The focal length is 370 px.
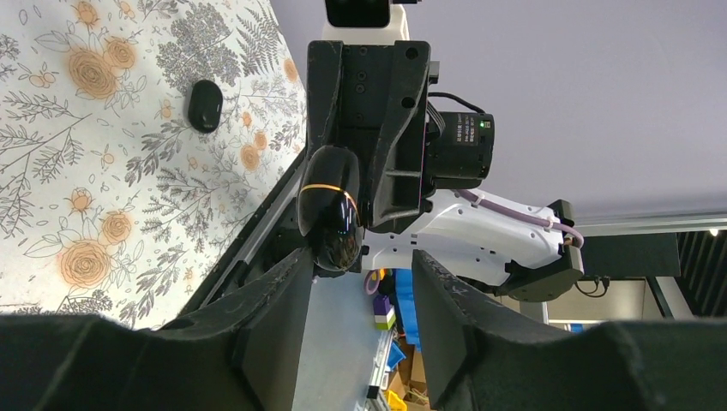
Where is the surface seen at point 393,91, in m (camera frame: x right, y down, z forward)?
(0.016, -0.065, 0.203)

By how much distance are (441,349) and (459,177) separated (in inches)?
9.27

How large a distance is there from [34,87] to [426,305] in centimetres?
35.7

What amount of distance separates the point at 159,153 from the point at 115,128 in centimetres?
5.1

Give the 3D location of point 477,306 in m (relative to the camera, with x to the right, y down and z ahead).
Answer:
(0.027, 0.023, 0.088)

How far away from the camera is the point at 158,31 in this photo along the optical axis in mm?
404

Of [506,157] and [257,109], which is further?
[506,157]

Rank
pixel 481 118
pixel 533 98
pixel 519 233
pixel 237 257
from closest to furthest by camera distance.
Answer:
1. pixel 481 118
2. pixel 519 233
3. pixel 237 257
4. pixel 533 98

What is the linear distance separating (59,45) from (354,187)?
333 millimetres

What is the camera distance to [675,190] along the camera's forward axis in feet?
2.276

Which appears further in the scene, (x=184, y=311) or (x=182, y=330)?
(x=184, y=311)

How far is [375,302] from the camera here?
3.007 ft

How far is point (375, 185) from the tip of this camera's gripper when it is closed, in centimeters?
3.2

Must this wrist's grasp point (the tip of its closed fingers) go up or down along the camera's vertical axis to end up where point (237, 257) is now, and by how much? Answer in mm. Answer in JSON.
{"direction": "down", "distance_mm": 45}

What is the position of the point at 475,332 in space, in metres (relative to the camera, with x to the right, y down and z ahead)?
(0.021, 0.023, 0.069)

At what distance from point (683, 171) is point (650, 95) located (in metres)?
0.181

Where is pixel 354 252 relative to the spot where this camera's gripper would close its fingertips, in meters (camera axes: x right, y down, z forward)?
(-0.002, -0.001, 0.002)

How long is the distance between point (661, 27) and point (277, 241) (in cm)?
64.6

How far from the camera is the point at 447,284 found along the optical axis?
0.337 ft

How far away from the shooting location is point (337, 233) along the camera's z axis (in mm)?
140

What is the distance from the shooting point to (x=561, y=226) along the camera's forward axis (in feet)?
1.344

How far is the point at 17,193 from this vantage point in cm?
27.5

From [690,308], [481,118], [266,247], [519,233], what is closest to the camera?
[481,118]

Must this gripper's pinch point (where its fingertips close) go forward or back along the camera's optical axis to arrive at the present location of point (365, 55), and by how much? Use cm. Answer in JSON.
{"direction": "forward", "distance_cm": 7.5}

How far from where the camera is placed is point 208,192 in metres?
0.452

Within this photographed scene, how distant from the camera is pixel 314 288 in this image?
0.661 meters

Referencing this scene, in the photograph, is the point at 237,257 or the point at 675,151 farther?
the point at 675,151
